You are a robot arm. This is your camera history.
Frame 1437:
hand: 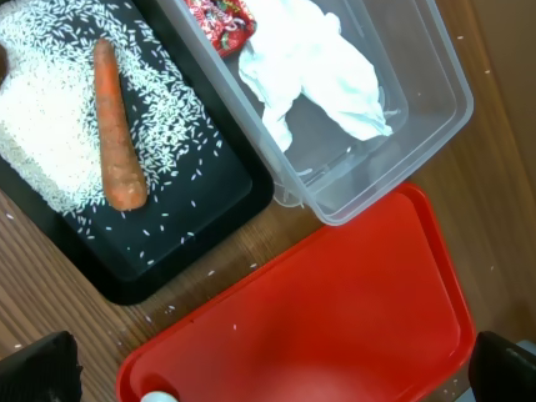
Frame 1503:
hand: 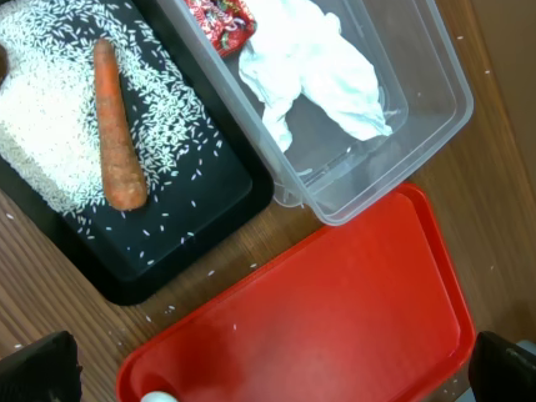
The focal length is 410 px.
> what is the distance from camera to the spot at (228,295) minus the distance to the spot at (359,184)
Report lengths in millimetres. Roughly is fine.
Approx. 63 millimeters.
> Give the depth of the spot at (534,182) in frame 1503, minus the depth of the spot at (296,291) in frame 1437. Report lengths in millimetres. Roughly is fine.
86 millimeters.
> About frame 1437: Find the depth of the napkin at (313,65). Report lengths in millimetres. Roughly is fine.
Approx. 381 millimeters.
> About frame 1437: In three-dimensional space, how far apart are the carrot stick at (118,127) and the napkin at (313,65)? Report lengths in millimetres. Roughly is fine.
Approx. 184 millimeters.
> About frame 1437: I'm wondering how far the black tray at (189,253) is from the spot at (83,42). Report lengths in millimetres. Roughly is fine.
Approx. 212 millimeters.
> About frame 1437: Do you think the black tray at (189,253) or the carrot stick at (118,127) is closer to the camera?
The carrot stick.
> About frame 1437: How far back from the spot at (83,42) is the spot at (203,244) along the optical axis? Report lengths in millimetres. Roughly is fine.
Approx. 60 millimeters.
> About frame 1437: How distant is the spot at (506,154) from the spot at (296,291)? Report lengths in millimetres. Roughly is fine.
Approx. 337 millimeters.
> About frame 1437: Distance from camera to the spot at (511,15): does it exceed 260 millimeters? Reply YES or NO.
YES.
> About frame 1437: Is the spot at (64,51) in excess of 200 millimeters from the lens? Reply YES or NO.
YES.
